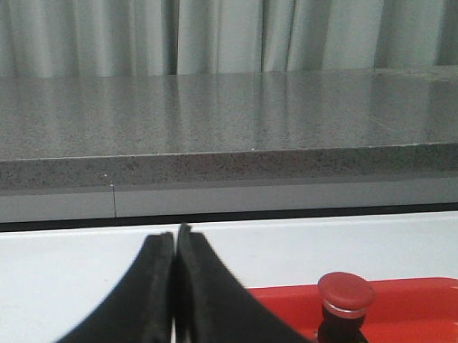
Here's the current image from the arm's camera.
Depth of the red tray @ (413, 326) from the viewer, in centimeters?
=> 39.0
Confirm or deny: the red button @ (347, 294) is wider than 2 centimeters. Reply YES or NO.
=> YES
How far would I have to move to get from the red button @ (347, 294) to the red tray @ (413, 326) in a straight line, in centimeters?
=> 13.3
